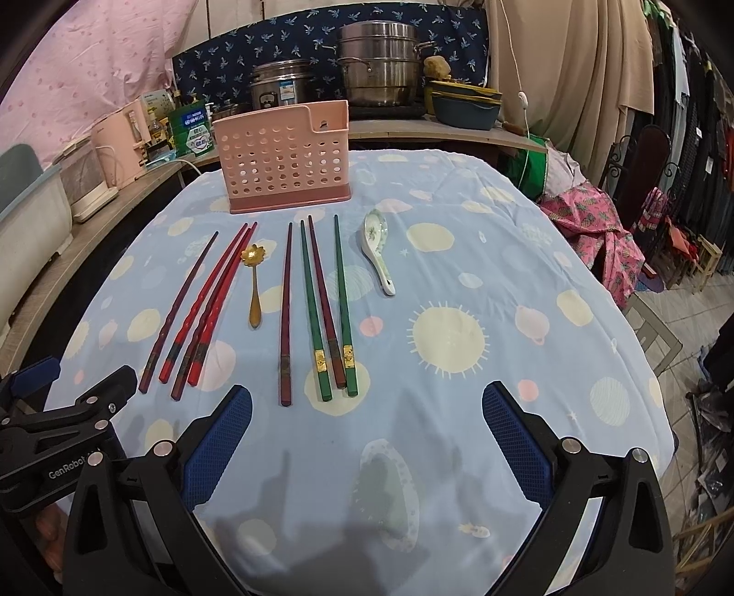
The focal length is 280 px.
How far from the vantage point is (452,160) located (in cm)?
53.3

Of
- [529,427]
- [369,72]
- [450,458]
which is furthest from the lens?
[369,72]

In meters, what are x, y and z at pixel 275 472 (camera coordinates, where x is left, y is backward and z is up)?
(0.058, -0.150, -0.103)

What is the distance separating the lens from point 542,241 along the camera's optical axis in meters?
0.314

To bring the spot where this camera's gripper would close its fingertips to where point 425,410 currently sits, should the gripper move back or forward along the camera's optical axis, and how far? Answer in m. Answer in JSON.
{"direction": "forward", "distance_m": 0.050}

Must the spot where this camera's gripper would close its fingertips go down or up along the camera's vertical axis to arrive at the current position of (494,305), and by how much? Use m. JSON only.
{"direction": "up", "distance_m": 0.039}

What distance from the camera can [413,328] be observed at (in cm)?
22.6

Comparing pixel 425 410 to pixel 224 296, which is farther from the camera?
pixel 224 296

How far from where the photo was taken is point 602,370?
185 mm

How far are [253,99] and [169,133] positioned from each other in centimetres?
39.2

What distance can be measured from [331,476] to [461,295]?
0.601ft

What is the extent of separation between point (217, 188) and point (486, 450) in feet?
1.882

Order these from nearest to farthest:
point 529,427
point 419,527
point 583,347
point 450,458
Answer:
point 529,427, point 419,527, point 450,458, point 583,347

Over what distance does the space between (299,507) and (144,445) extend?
0.135 m

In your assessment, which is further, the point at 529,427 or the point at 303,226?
the point at 303,226

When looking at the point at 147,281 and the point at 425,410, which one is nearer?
the point at 425,410

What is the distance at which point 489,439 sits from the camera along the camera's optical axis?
16.1cm

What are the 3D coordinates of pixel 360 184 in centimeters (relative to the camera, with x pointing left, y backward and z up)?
(1.4, -42.5, 19.7)

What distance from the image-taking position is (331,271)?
0.907 ft

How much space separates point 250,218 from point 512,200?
1.326 ft

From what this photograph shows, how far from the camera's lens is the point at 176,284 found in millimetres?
274

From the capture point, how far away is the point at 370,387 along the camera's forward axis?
193mm

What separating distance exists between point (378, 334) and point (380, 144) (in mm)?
648

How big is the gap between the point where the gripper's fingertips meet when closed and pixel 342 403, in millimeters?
65

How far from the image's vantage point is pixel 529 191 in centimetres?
81.6

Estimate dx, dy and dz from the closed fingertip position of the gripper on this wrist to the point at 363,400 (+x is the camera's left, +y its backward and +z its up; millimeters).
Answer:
(5, -57, -26)

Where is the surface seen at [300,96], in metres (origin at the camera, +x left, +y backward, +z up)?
(0.245, -0.787, 0.758)
